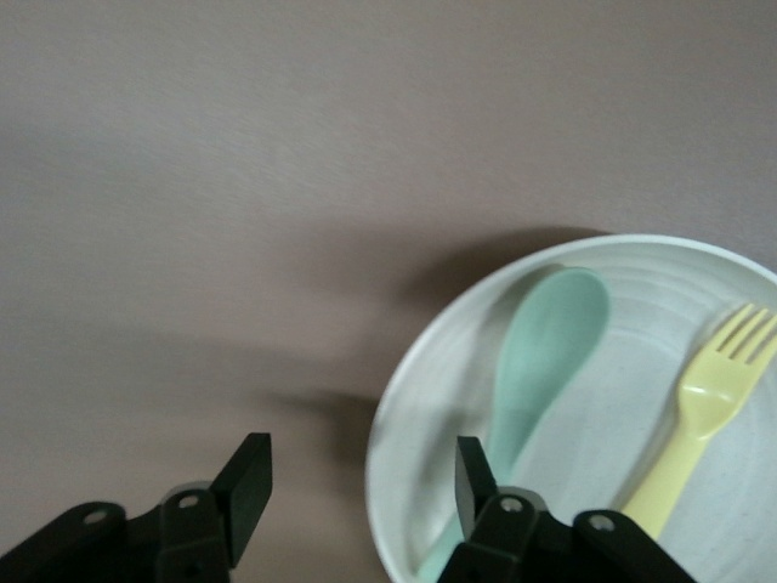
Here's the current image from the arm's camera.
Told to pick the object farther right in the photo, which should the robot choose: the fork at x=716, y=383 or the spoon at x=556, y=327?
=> the fork
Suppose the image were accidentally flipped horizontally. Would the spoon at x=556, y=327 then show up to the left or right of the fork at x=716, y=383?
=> right
